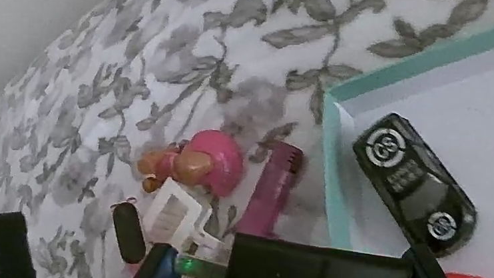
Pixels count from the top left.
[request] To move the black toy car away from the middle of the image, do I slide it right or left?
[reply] right
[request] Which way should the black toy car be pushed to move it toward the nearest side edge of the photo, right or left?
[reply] right
